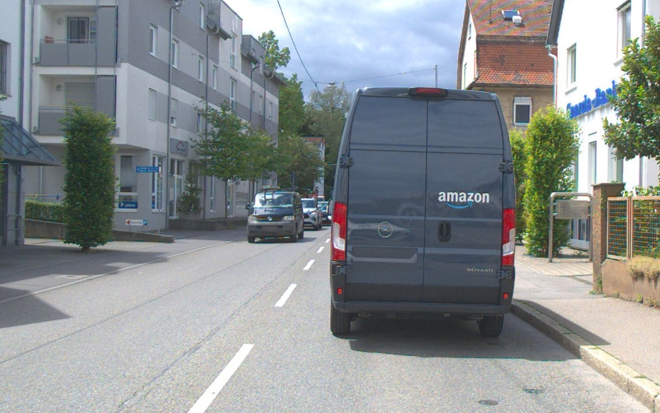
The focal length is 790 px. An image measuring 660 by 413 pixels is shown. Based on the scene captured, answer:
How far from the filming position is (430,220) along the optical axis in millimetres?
8206

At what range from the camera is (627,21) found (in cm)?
2144

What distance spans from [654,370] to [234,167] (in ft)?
122

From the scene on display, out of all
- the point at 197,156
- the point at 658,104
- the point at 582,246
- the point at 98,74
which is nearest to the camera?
the point at 658,104

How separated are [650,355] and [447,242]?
2.27 metres

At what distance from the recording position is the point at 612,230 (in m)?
12.6

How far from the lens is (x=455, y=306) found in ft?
26.8

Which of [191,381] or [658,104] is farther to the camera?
[658,104]

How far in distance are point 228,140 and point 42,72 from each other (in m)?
10.5

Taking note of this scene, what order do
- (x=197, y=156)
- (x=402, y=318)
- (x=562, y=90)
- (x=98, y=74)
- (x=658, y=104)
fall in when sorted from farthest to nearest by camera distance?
(x=197, y=156) → (x=98, y=74) → (x=562, y=90) → (x=658, y=104) → (x=402, y=318)

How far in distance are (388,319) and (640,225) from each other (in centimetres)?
470

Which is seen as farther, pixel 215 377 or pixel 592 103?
pixel 592 103

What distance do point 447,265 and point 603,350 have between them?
5.78 ft

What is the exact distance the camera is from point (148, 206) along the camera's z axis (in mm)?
37816

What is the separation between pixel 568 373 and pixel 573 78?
21160 mm

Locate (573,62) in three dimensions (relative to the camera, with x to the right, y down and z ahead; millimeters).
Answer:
(8347, -4726, 26627)

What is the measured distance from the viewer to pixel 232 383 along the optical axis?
22.1 feet

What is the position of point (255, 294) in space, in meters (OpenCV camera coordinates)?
(-1.22, 1.38, 13.27)

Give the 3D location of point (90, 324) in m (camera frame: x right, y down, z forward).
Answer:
(-3.05, 1.43, 10.38)

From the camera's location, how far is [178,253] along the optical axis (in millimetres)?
24179

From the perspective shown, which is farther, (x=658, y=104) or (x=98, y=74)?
(x=98, y=74)

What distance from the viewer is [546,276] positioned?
1646 cm

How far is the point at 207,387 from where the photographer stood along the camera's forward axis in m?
6.47
